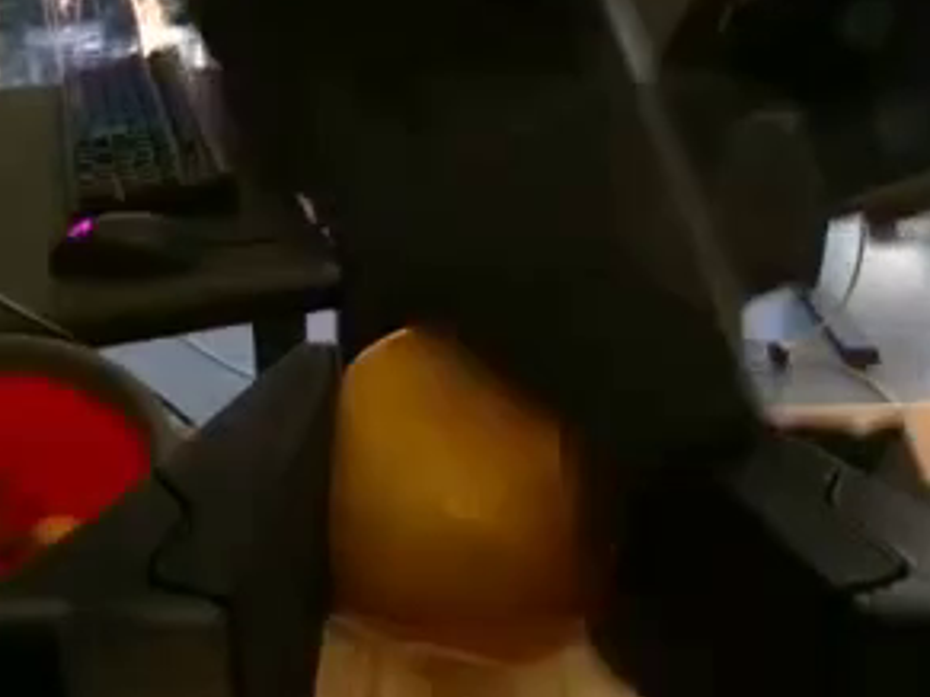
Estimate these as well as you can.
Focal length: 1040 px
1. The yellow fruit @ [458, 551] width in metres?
0.020 m.
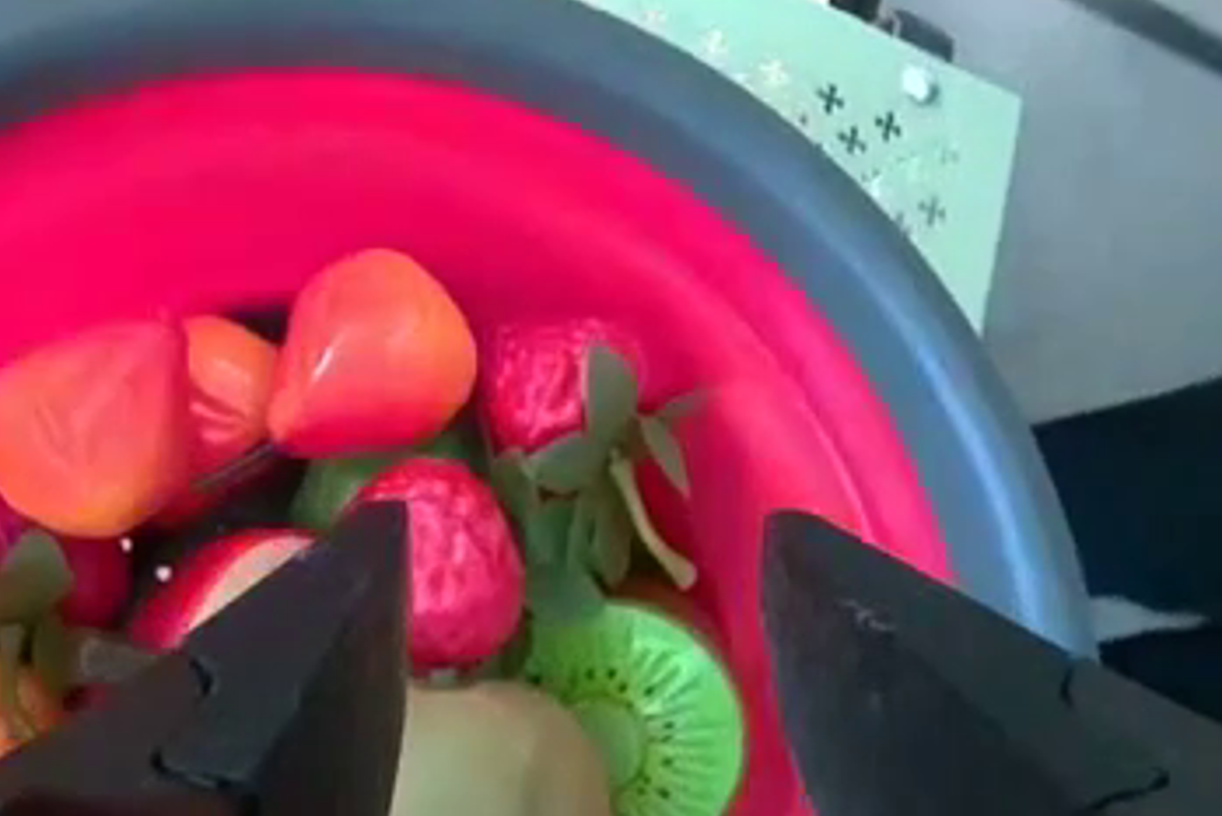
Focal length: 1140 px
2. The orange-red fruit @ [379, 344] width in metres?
0.030 m.
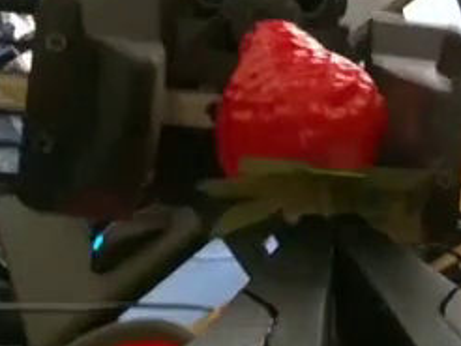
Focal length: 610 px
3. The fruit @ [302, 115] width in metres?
0.030 m.
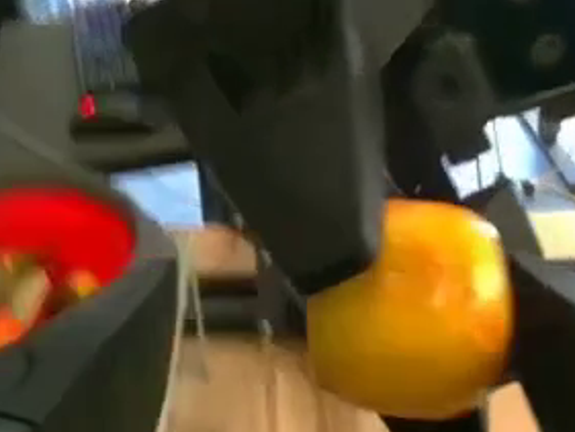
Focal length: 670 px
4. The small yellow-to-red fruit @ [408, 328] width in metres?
0.028 m.
